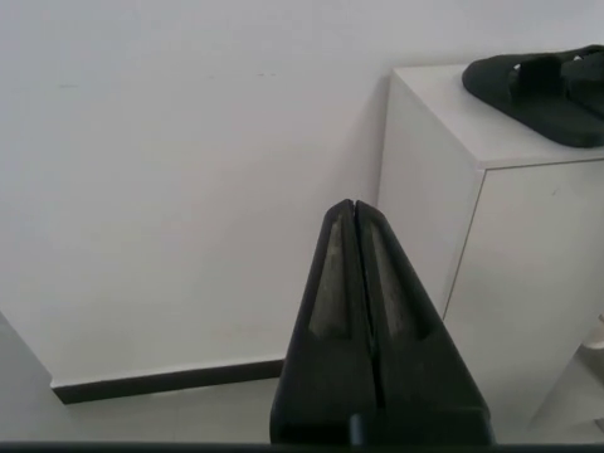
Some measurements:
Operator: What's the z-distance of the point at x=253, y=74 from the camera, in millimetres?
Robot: 558 mm, roughly.
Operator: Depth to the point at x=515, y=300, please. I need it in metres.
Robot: 0.509 m from the camera.
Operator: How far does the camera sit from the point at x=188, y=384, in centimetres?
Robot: It's roughly 96.7 cm from the lens.
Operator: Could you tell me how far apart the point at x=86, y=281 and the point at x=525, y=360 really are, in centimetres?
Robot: Just about 74.9 cm.
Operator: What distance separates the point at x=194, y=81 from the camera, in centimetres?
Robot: Looks like 55.4 cm.
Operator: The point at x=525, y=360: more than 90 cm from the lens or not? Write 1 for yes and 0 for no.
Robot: 0
